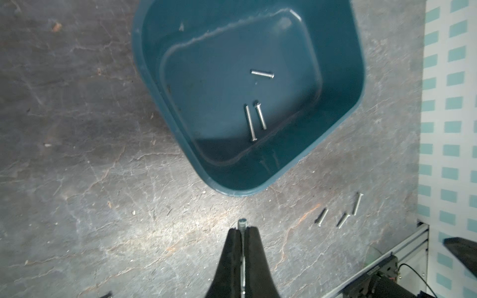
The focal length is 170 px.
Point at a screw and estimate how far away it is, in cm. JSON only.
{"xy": [257, 104], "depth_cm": 21.1}
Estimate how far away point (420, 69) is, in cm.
43.5
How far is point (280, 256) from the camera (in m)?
0.25
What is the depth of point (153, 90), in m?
0.11
